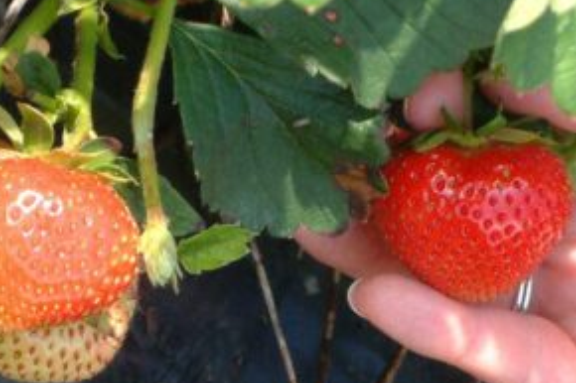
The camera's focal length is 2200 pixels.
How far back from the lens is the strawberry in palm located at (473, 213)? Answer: approximately 17 inches
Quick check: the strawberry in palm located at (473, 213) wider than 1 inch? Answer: yep
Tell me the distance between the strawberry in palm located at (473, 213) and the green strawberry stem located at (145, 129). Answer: approximately 3 inches
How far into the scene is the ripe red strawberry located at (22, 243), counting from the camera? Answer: approximately 15 inches
